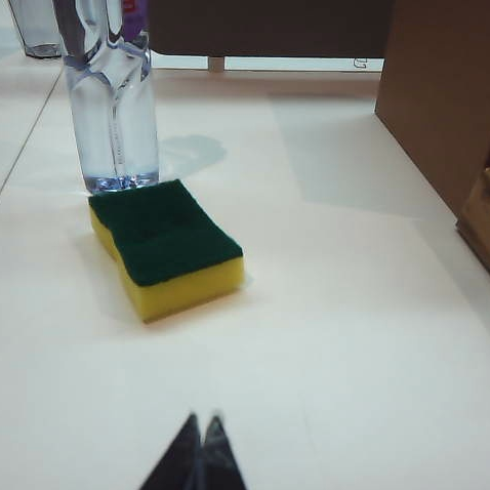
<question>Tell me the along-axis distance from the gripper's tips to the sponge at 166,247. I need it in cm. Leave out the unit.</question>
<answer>18.7</answer>
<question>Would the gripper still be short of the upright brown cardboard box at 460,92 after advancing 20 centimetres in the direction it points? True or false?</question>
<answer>true</answer>
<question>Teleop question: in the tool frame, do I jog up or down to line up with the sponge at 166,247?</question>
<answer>down</answer>
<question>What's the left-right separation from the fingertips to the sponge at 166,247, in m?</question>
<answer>left: 0.044</answer>
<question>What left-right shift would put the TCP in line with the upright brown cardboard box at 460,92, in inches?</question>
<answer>right: 6.9</answer>
